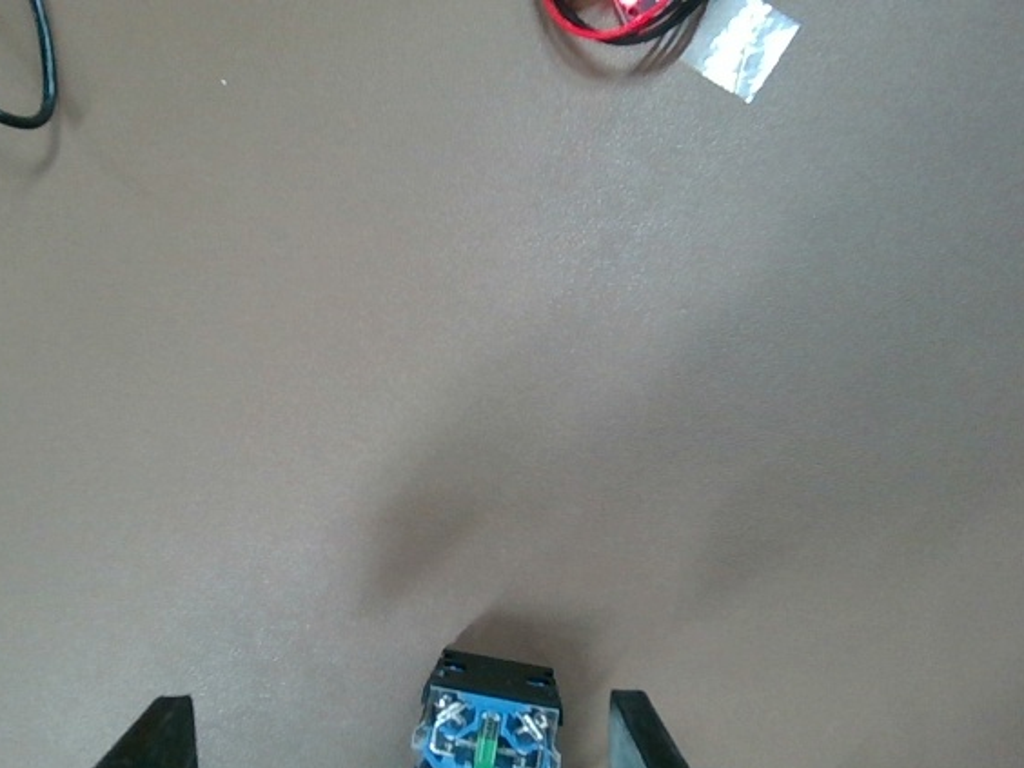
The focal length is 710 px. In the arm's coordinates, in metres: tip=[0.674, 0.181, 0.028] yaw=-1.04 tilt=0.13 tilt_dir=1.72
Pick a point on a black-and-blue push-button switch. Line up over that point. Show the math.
Black-and-blue push-button switch: at (485, 759)
Going straight down, the gripper lands at: (421, 675)
Error right in the picture ≈ 0.018 m
Error up in the picture ≈ -0.015 m
Picture right, in the arm's axes = (cos(yaw), sin(yaw)) = (cos(-1.04), sin(-1.04)) = (0.506, -0.862)
Picture up, in the arm's axes = (-sin(yaw), cos(yaw)) = (0.862, 0.506)
Move = error right × picture right + error up × picture up = 0.018 × (0.506, -0.862) + (-0.015) × (0.862, 0.506) = (-0.004, -0.023) m
Goal = tip + move = (0.674, 0.181) + (-0.004, -0.023) = (0.670, 0.158) m
Distance to move = √((-0.004)² + (-0.023)²) = 0.023 m
Lined up before moving (within 0.02 m)? 0.023 ≥ 0.02, so no
